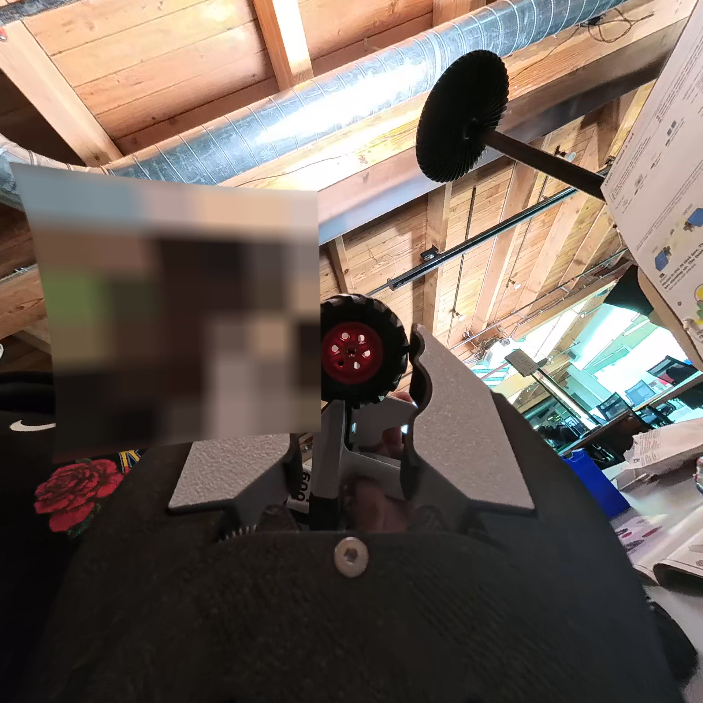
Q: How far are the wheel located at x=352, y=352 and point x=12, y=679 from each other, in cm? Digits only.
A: 21.8
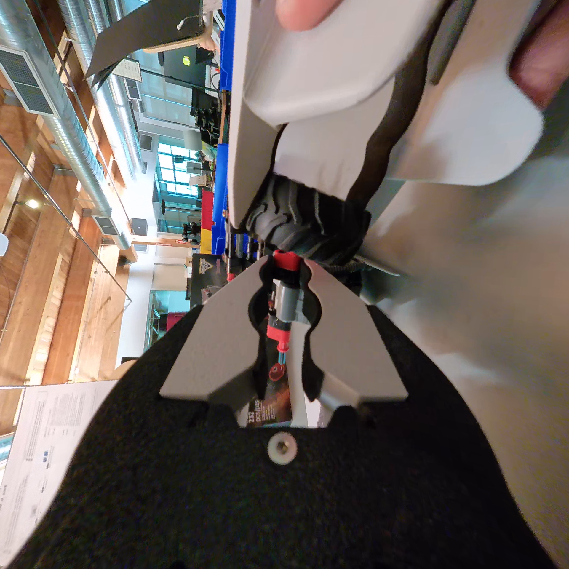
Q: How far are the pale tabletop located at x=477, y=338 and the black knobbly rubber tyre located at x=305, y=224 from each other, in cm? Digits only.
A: 10.0
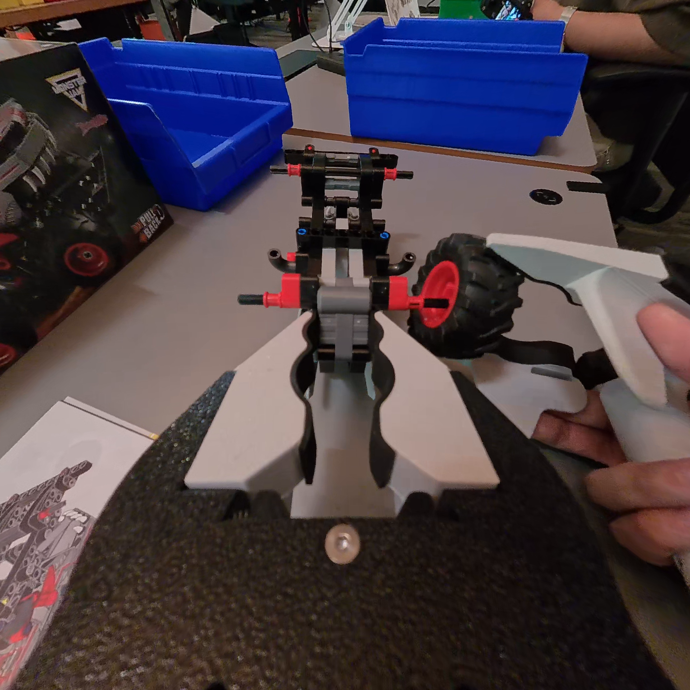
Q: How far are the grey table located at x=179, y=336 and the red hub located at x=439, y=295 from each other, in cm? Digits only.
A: 20.0
